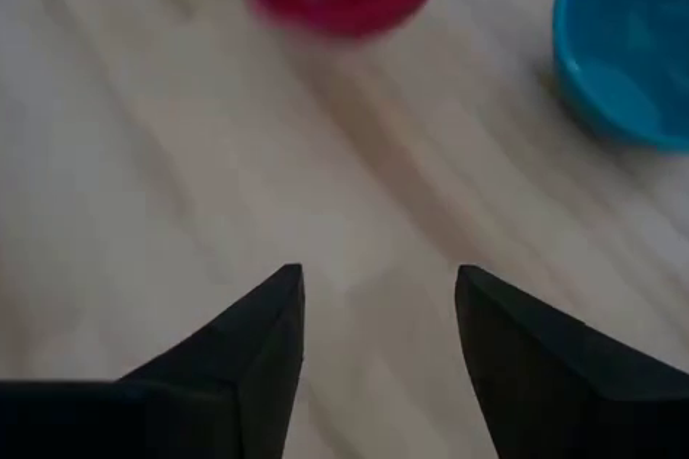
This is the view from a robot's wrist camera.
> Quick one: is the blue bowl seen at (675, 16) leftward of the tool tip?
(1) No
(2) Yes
(1) No
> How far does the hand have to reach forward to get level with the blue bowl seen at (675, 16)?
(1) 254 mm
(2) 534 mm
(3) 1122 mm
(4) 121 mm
(1) 254 mm
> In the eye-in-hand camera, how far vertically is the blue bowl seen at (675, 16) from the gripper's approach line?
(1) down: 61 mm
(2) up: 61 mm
(2) up: 61 mm
